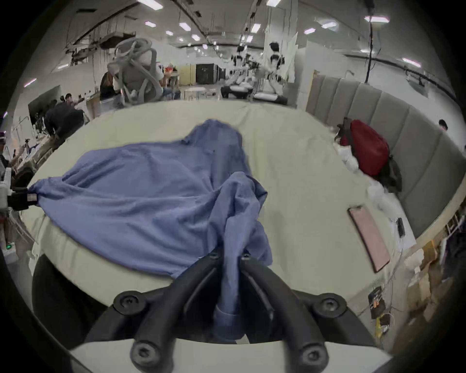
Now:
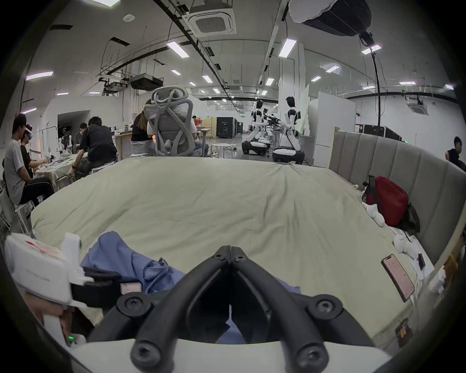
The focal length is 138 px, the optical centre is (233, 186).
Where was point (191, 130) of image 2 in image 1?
[157, 77]
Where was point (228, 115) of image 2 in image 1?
[209, 61]
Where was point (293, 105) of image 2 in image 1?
[276, 50]
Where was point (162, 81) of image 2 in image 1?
[135, 35]
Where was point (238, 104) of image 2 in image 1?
[221, 50]
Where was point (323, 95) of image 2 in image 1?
[312, 44]
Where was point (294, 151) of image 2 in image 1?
[276, 95]
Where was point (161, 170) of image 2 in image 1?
[123, 120]
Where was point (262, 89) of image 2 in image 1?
[247, 35]
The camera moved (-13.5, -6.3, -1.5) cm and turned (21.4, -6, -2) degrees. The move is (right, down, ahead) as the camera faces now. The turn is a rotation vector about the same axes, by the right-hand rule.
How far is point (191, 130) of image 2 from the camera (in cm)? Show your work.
In image 1: (157, 77)
Lens distortion: too large to triangulate
Depth by eye ≈ 126.2 cm
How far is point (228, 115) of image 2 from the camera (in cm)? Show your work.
In image 1: (209, 61)
Lens distortion: too large to triangulate
Depth by eye ≈ 671.1 cm
